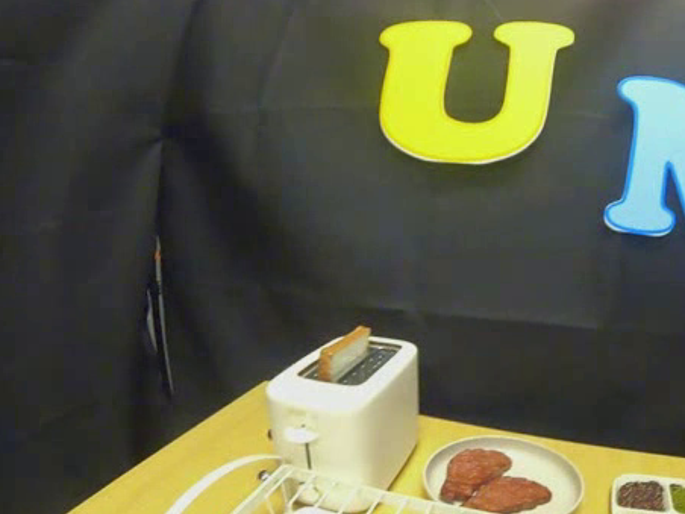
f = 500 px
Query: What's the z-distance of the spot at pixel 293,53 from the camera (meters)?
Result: 0.948
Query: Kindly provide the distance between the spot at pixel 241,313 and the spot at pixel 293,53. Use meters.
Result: 0.608
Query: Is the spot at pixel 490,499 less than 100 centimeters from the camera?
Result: Yes.
